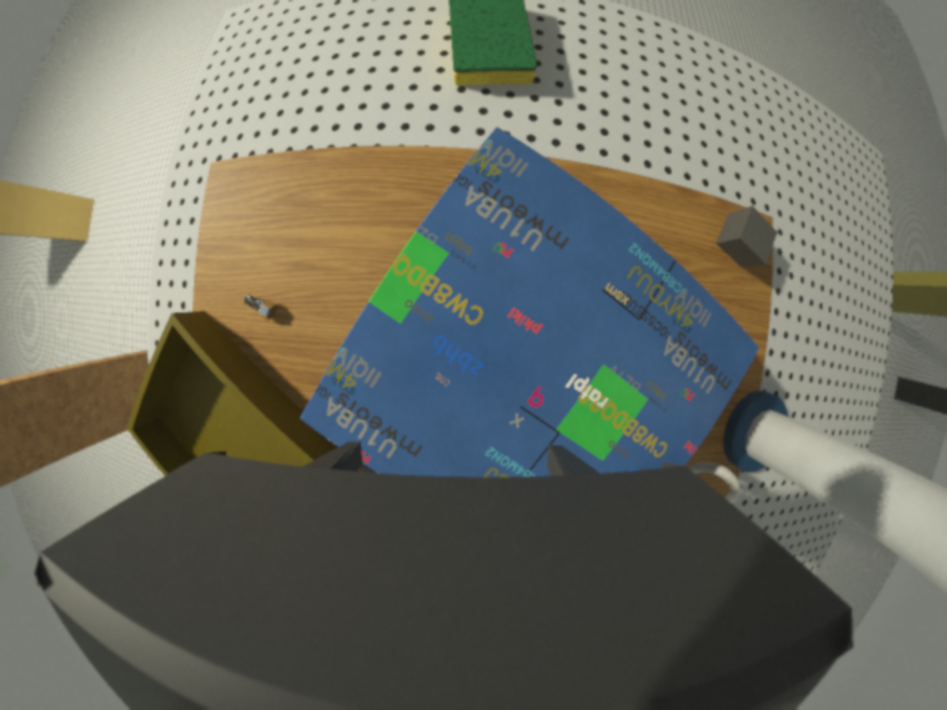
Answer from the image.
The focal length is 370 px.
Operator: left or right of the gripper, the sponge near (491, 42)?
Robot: Right.
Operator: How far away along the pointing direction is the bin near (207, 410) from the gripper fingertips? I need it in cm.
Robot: 16.3 cm.
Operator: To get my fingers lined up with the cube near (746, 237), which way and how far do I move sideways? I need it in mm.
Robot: Right by 252 mm.
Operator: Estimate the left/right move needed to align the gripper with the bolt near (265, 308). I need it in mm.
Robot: Left by 178 mm.
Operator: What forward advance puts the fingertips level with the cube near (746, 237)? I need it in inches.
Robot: 5.3 in.
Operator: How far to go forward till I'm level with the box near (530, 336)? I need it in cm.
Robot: 7.5 cm.
